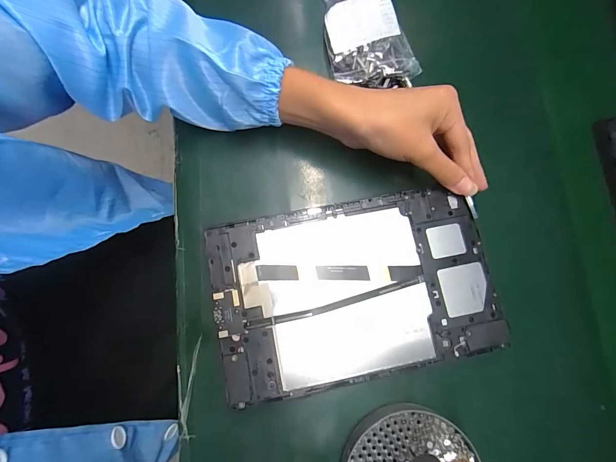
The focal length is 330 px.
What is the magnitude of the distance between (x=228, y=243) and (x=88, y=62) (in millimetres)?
179

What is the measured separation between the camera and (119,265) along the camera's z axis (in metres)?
0.38

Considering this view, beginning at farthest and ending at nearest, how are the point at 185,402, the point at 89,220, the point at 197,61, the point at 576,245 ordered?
the point at 576,245, the point at 89,220, the point at 185,402, the point at 197,61

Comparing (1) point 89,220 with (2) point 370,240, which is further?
(1) point 89,220

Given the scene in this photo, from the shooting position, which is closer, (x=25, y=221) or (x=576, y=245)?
(x=25, y=221)

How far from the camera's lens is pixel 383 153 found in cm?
27.9

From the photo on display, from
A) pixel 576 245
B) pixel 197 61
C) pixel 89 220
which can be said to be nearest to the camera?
pixel 197 61

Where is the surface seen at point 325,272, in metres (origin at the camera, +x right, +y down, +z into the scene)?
(0.015, 0.036, 0.281)

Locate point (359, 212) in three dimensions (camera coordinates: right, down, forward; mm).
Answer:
(46, -17, 294)

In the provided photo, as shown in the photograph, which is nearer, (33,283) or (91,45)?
(91,45)

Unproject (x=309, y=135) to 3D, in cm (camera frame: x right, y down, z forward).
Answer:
(0.2, -9.3, 31.8)

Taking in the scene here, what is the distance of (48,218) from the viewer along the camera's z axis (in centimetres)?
27.8

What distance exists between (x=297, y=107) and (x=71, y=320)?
334mm

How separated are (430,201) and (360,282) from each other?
3.84 inches

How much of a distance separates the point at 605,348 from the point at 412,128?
12.45 inches

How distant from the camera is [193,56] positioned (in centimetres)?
25.1

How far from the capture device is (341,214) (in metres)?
0.29

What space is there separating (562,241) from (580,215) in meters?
0.03

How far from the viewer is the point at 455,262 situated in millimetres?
289

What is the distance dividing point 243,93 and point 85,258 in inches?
10.12

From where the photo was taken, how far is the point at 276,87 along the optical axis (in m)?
0.27

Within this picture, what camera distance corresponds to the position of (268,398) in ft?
0.85

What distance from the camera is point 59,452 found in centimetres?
26.4
